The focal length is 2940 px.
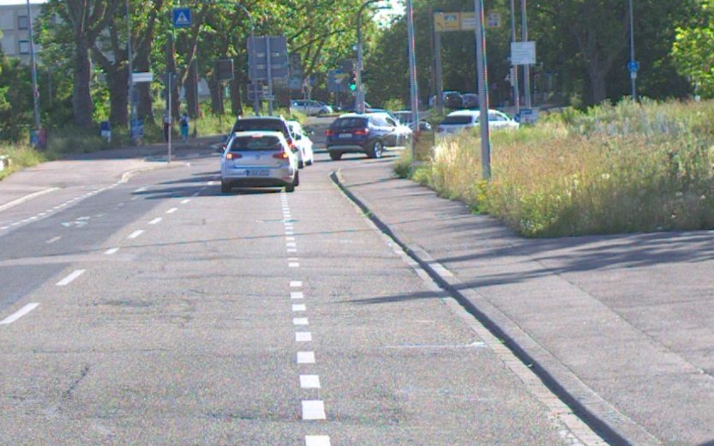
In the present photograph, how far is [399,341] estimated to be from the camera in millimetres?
20003

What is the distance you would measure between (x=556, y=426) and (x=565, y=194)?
24887 millimetres

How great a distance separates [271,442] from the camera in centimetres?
1386

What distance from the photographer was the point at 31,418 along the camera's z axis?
1499cm

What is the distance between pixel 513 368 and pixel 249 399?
2631 mm

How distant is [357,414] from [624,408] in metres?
1.47

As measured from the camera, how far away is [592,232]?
109 feet

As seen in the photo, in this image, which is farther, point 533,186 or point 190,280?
point 533,186

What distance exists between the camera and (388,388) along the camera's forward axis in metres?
16.4

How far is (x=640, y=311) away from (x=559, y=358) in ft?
10.8

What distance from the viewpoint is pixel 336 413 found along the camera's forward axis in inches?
600

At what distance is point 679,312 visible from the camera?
21.6 m

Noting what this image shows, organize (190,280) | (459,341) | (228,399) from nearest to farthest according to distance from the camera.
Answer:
1. (228,399)
2. (459,341)
3. (190,280)

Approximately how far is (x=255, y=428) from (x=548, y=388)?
8.62ft

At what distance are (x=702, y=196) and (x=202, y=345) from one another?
18.7 m

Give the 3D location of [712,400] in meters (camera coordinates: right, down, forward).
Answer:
(1.85, 0.92, 15.30)

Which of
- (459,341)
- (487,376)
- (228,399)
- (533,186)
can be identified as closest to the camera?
(228,399)

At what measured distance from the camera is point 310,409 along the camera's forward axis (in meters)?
15.5

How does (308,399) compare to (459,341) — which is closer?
(308,399)

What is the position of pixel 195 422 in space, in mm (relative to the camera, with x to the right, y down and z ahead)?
(-821, 999, 14843)

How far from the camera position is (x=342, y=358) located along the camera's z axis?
1856 centimetres

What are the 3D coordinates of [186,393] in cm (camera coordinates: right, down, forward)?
(-96, 95, 1645)
